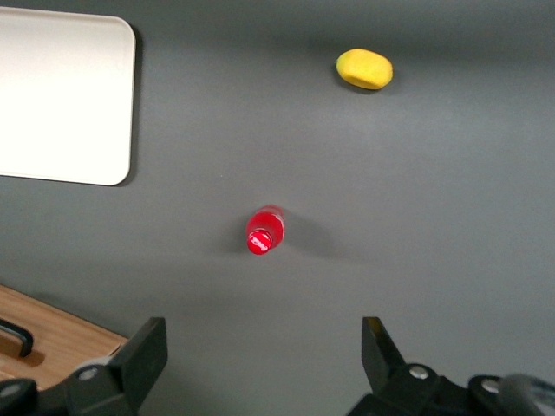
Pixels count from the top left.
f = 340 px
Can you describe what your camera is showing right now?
I see a grey surface with a pale tray, a yellow lemon-like object, a small red bottle and part of a wooden item with a black handle, with my dark gripper at the bottom edge.
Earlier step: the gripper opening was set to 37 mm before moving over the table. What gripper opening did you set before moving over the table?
37 mm
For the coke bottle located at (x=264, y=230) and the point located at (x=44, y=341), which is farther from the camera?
The point located at (x=44, y=341)
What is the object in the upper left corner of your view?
It is a pale, flat tray with rounded corners.
